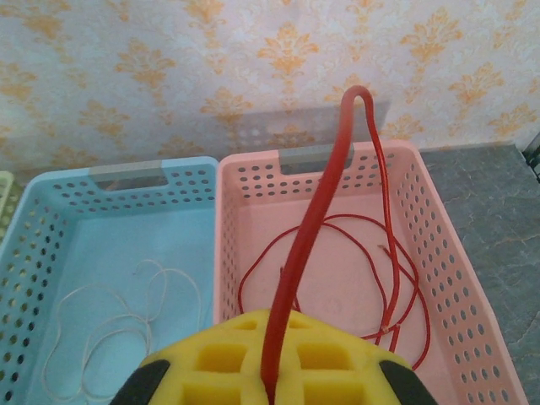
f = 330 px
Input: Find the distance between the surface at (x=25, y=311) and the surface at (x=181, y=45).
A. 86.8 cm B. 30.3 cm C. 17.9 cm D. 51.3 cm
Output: B
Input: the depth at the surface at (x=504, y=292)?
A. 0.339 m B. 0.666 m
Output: A
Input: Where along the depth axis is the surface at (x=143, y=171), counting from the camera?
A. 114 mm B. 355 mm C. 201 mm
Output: B
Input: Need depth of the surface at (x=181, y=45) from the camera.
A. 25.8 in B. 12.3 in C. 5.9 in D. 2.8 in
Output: B
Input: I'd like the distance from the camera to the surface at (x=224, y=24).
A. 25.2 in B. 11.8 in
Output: B
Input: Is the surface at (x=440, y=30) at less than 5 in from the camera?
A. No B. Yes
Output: A
